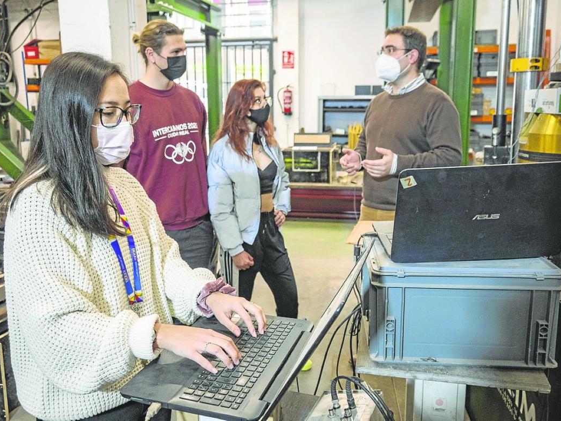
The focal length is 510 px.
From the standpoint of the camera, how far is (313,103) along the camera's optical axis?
7.70m

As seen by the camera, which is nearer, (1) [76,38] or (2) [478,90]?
(1) [76,38]

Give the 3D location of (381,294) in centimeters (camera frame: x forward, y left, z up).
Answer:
(112, -22, -19)

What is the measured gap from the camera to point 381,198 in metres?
2.28

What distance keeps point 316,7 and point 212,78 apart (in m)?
3.67

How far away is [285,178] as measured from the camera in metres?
2.61

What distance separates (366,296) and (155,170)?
43.3 inches

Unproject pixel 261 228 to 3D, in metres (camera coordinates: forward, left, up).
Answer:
(2.33, 0.09, -0.08)

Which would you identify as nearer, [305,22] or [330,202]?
[330,202]

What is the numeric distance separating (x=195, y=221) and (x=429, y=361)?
1324 millimetres

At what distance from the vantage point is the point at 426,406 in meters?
1.34

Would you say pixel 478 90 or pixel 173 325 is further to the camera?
pixel 478 90

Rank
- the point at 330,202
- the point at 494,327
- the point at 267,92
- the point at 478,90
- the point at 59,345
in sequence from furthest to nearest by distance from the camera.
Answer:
1. the point at 267,92
2. the point at 478,90
3. the point at 330,202
4. the point at 494,327
5. the point at 59,345

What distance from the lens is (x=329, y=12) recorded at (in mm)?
7373

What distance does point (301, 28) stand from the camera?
24.6ft

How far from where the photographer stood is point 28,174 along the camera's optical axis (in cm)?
101

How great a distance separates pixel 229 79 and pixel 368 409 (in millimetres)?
7521

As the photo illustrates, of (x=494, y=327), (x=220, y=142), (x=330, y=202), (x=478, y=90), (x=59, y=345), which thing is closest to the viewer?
(x=59, y=345)

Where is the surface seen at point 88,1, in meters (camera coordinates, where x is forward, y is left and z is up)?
(2.60, 0.98, 1.07)

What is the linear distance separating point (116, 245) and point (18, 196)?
0.21 m

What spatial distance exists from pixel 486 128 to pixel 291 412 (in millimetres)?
6384

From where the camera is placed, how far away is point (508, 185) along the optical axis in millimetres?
1068

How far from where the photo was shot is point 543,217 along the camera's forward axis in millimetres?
1119
